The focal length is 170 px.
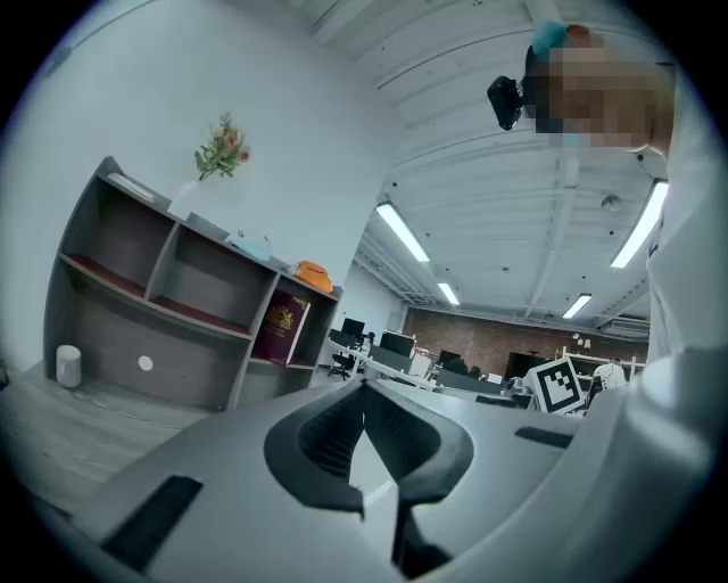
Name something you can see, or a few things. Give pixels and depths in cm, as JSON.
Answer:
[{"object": "red book", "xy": [282, 329], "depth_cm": 51.7}]

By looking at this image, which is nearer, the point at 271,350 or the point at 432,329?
the point at 271,350

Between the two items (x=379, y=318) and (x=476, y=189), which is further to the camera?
(x=379, y=318)

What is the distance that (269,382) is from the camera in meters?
0.616

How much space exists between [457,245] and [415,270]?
140.8cm

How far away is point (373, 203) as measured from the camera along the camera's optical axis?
0.960m

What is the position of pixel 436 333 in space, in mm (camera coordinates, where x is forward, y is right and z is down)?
(5078, 2231, 1279)

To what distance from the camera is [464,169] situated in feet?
4.541

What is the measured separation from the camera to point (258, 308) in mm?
504

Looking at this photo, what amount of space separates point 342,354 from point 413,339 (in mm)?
2016

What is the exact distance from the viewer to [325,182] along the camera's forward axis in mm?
713

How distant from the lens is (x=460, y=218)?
2036mm

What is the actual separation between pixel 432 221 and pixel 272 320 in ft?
8.164

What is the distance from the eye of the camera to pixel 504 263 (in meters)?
2.473

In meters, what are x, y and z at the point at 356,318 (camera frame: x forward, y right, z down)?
(4.660, -0.234, 0.712)

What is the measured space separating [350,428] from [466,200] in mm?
2378

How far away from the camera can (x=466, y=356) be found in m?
4.341

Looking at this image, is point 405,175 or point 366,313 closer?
point 405,175
